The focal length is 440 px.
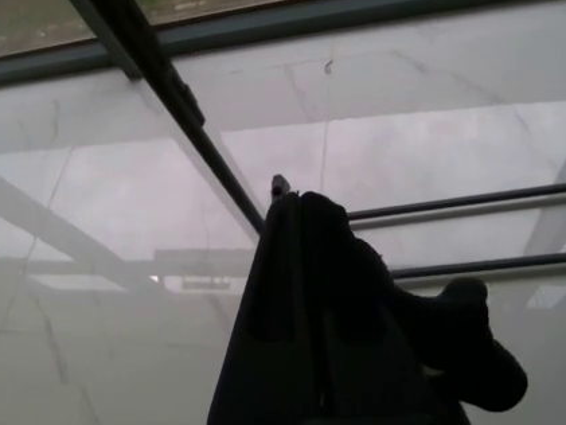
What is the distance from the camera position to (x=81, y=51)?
4.755 feet

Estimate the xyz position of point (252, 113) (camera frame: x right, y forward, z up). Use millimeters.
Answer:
(-88, 1194, 269)

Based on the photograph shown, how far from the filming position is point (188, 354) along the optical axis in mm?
912

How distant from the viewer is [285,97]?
3.904ft

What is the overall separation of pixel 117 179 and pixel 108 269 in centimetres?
27.3

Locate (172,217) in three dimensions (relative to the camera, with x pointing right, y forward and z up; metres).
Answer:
(-0.281, 1.093, -0.012)

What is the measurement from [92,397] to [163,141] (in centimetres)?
67.9

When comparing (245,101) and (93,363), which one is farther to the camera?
(245,101)

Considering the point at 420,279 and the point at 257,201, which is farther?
the point at 257,201

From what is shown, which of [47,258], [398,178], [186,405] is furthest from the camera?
[47,258]

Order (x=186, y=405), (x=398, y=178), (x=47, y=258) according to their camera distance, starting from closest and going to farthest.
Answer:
(x=186, y=405) → (x=398, y=178) → (x=47, y=258)

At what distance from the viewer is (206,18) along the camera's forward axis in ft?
4.455

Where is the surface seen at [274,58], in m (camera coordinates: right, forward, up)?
(-0.028, 1.275, 0.446)

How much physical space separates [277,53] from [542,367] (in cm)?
100.6

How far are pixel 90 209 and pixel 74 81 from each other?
566 millimetres

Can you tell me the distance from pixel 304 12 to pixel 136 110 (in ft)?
1.887

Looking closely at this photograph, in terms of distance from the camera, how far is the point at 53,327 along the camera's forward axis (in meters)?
1.029

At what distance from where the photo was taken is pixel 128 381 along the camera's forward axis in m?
0.916

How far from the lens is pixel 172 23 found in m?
1.388

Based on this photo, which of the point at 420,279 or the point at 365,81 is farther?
the point at 365,81

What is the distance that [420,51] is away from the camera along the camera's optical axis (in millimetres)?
1152

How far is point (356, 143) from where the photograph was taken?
3.485 feet

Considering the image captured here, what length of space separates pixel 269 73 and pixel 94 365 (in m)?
0.882
